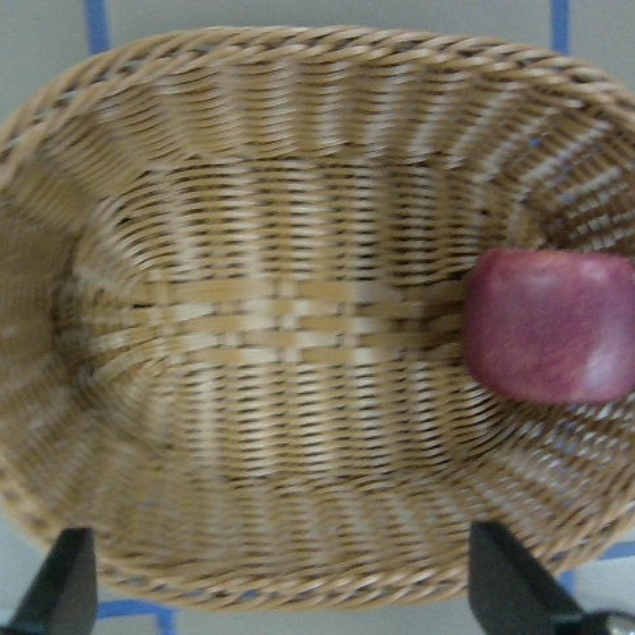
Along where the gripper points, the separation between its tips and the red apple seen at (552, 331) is 107 mm.
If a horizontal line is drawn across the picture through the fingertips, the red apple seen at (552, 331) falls above it.
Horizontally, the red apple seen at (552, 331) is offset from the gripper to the right.
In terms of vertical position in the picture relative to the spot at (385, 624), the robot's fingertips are further up.
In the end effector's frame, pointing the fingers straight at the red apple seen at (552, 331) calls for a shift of 124 mm to the right and 40 mm up.
